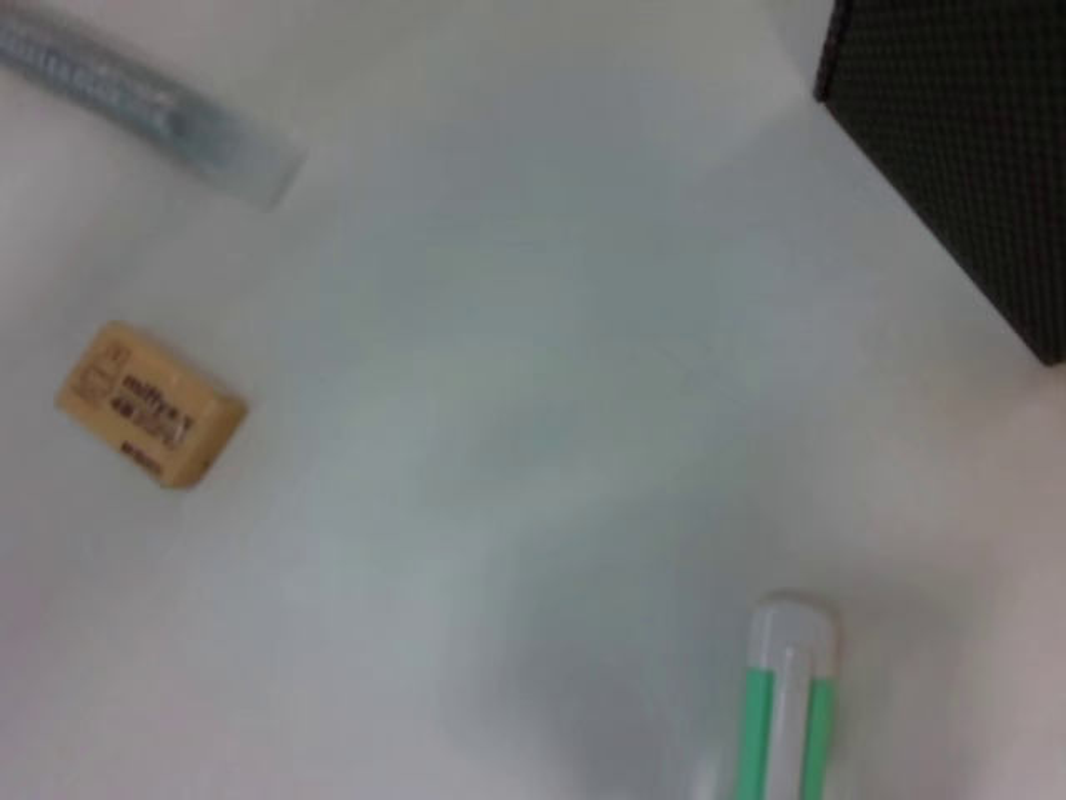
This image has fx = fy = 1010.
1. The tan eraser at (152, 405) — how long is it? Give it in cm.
3.4 cm
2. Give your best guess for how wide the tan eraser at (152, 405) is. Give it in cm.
2.3 cm
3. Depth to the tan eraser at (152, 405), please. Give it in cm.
20.5 cm
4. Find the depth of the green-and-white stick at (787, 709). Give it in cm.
18.0 cm
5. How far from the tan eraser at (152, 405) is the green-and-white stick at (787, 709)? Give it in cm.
13.6 cm
